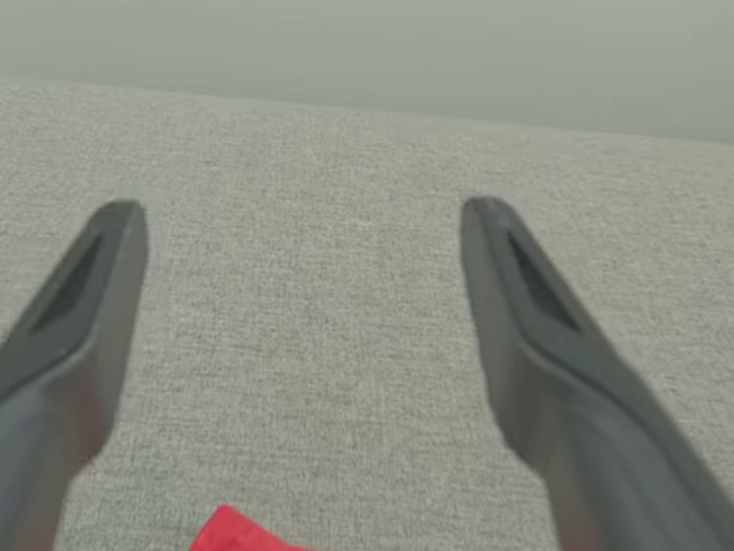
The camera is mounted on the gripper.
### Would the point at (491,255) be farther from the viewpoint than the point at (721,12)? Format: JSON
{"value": false}

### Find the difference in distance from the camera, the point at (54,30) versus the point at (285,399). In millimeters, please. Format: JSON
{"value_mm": 379}

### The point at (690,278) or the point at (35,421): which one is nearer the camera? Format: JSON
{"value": "point at (35,421)"}

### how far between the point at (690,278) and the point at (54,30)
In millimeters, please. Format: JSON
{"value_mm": 544}

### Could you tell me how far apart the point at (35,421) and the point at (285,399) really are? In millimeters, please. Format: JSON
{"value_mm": 197}

